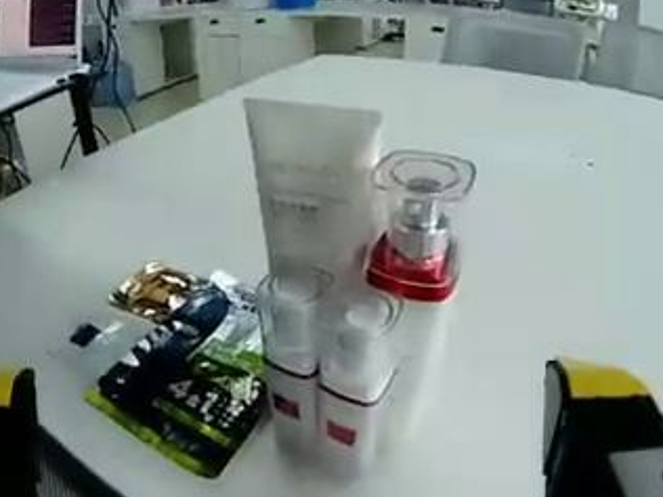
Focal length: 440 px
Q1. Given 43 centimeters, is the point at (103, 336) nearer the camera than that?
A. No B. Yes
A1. B

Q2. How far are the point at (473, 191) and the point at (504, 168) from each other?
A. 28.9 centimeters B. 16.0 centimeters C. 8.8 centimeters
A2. C

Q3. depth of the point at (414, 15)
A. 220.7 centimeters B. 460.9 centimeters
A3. A

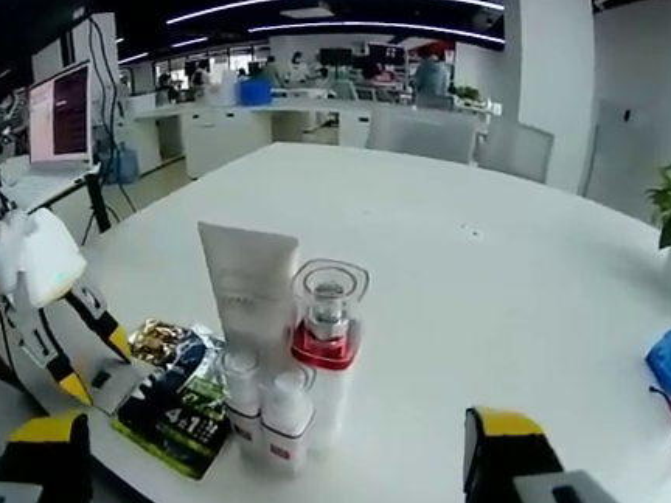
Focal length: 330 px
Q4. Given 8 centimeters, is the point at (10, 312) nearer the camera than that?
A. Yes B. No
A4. B

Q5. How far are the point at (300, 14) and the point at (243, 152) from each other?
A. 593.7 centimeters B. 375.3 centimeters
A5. B

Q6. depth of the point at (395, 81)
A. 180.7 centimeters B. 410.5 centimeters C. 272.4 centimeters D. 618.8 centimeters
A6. B

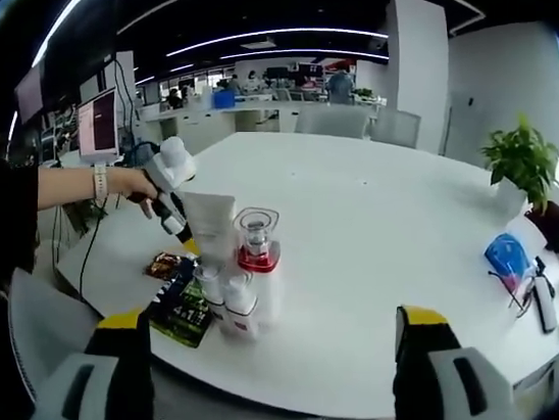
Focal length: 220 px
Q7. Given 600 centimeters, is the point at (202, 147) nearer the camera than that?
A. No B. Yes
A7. B

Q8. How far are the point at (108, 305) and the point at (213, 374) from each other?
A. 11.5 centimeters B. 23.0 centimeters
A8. B

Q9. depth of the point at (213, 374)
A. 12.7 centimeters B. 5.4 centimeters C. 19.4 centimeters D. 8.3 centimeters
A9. C

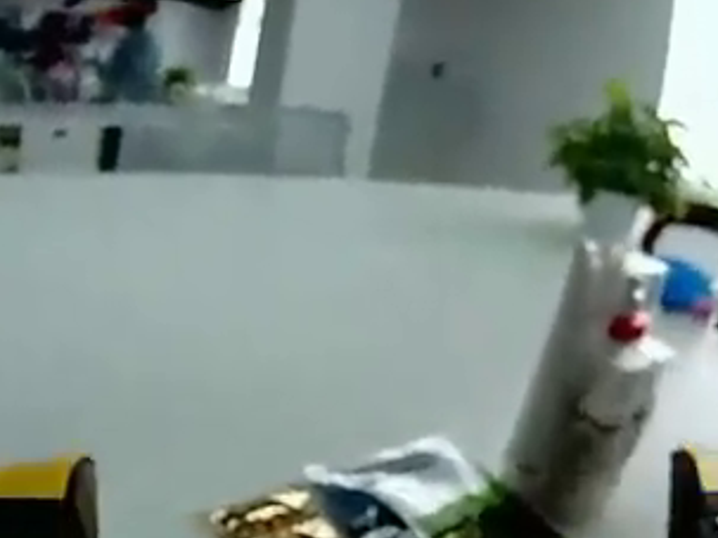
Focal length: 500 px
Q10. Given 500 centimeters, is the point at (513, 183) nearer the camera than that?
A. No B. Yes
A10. B

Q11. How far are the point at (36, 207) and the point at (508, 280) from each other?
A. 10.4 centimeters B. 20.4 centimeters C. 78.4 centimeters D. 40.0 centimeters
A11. C

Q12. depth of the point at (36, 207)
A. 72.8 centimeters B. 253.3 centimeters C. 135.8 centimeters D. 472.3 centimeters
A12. A

